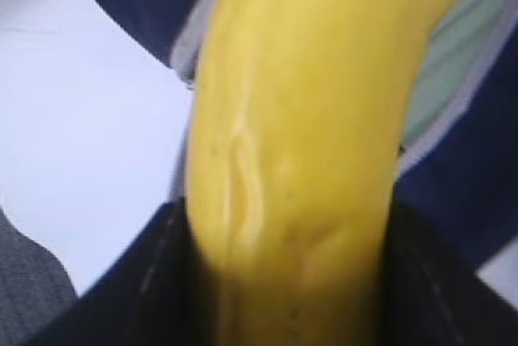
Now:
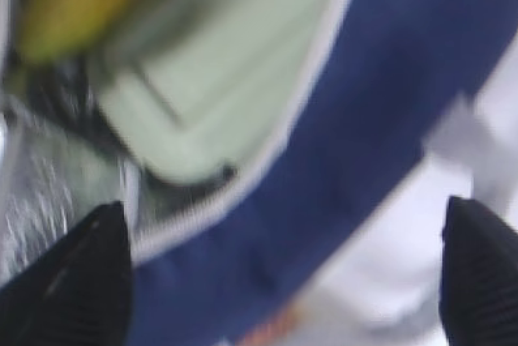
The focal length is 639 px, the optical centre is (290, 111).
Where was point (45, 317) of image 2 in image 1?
on the gripper
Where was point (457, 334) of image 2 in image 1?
on the gripper
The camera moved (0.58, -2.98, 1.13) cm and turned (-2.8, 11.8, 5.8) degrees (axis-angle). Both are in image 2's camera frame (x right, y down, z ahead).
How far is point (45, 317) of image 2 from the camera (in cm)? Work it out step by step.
Same point in image 1: it moves with the camera, so can't triangulate
Depth by eye ≈ 8.2 cm
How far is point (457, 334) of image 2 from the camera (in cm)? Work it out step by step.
Same point in image 1: it moves with the camera, so can't triangulate
Depth by eye ≈ 11.2 cm
